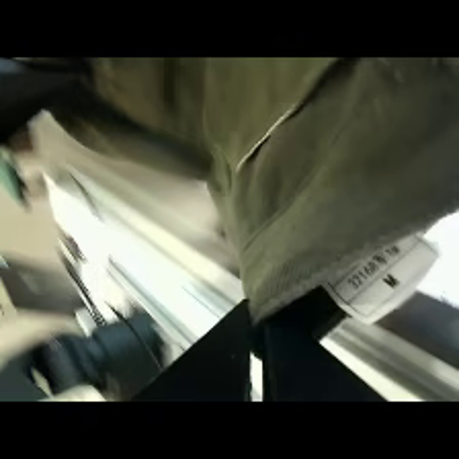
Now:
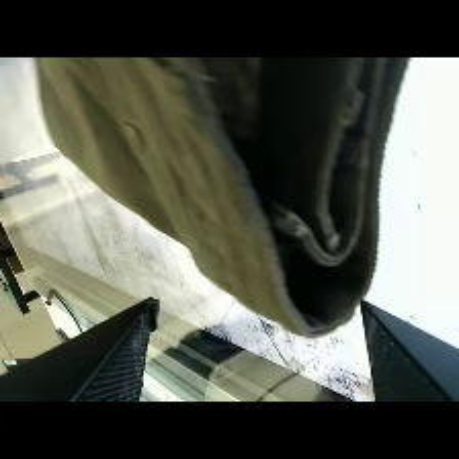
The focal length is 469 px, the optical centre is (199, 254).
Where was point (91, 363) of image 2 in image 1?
on the gripper
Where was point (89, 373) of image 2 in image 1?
on the gripper
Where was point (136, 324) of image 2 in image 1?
on the gripper
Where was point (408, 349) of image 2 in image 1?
on the gripper
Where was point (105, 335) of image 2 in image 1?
on the gripper
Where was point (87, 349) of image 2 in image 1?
on the gripper
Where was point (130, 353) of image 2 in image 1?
on the gripper
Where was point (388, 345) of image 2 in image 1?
on the gripper
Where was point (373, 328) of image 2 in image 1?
on the gripper
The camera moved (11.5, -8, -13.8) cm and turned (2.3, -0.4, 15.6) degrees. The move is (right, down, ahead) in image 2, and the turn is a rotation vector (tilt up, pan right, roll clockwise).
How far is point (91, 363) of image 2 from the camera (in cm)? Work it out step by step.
In image 1: it moves with the camera, so can't triangulate
Estimated depth ≈ 11.5 cm
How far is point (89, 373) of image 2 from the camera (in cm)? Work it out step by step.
In image 1: it moves with the camera, so can't triangulate
Estimated depth ≈ 11.2 cm
